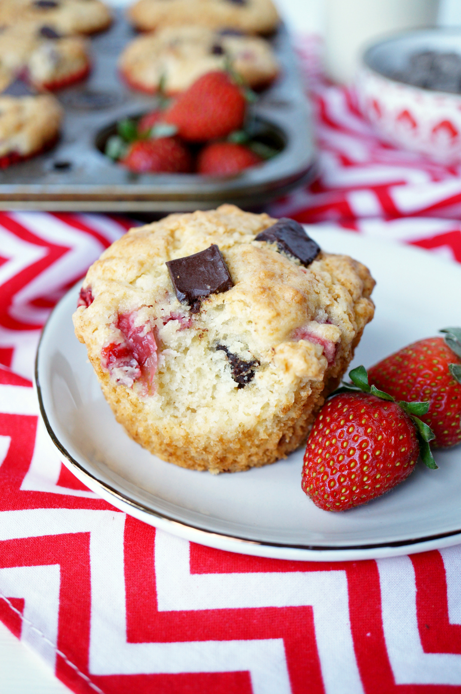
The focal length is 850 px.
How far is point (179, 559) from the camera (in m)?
0.21
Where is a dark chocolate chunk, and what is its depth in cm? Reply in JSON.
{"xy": [199, 276], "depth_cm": 22.3}
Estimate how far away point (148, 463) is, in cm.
23.6
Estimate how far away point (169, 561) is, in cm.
21.2
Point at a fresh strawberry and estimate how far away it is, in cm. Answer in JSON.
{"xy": [363, 445], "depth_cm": 21.0}
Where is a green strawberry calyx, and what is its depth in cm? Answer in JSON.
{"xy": [405, 407], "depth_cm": 21.7}
